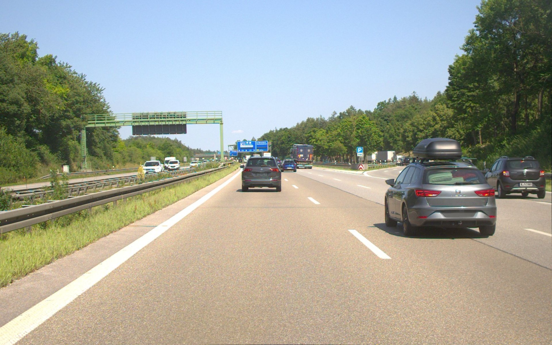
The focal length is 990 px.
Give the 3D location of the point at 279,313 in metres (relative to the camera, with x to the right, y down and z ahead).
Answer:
(0.05, 1.37, 9.41)

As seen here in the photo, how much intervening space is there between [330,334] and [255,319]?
1.00 metres

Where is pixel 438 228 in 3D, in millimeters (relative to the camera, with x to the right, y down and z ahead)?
(2848, 1019, 17058)

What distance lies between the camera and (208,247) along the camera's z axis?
1637 cm

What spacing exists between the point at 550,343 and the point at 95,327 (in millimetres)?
3871

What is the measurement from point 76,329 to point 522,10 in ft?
236

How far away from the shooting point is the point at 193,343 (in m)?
7.95

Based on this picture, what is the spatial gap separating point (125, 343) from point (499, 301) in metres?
4.29

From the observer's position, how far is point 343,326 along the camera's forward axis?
348 inches

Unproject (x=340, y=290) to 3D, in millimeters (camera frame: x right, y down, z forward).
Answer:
(751, 1364, 11118)

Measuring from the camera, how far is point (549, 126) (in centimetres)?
7136

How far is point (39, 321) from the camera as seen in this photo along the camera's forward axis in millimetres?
8932

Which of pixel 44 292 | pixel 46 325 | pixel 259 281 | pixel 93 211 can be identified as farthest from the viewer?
pixel 93 211

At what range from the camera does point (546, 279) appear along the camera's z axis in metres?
12.1

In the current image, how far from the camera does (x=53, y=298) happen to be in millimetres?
10340

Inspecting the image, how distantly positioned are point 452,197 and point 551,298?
20.9 feet

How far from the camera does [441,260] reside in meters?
14.3

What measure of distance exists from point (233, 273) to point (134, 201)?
1296 centimetres

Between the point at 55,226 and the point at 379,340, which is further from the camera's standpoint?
the point at 55,226

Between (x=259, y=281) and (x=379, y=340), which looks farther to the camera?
(x=259, y=281)

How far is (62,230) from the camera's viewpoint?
54.5 feet

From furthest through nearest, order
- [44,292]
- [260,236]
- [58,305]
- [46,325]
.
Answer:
[260,236]
[44,292]
[58,305]
[46,325]

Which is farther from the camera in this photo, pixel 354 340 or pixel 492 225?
pixel 492 225
